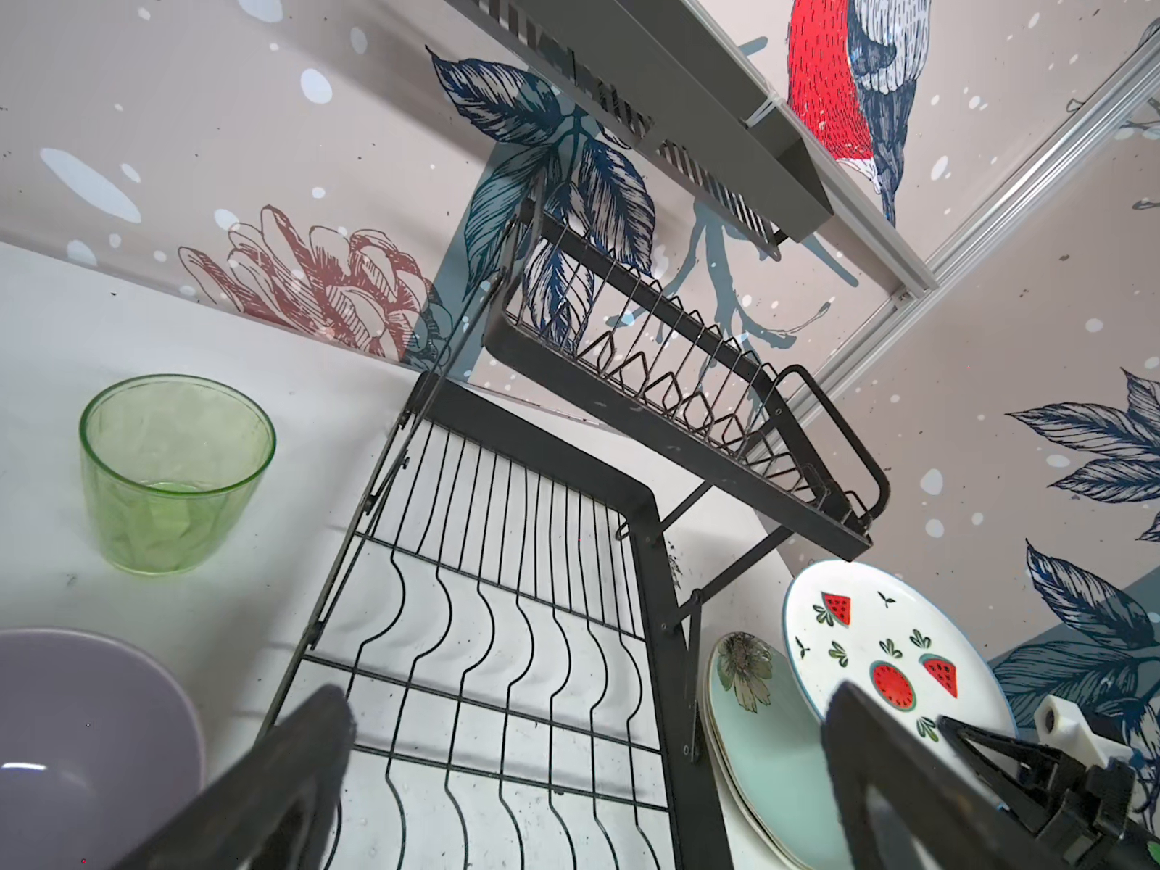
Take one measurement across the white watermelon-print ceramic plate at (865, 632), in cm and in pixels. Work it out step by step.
Actual size ≈ 21.1 cm
Edges: (783, 616), (1010, 709)
Size in pixels = √((1010 − 783)² + (709 − 616)²) = 245 px
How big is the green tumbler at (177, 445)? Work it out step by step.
Actual size ≈ 10.8 cm
Edges: (173, 374), (186, 570)
Size in pixels = √((186 − 173)² + (570 − 374)²) = 196 px
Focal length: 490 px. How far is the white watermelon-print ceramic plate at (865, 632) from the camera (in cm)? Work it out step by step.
Distance from the camera = focal length × actual size ÷ size in pixels = 490 × 21.1 ÷ 245 = 42.2 cm
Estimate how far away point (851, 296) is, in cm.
75.9
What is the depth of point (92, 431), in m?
0.247
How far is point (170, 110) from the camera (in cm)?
39.1
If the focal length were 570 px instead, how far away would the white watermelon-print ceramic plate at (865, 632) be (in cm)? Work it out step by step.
Distance from the camera = focal length × actual size ÷ size in pixels = 570 × 21.1 ÷ 245 = 49.1 cm
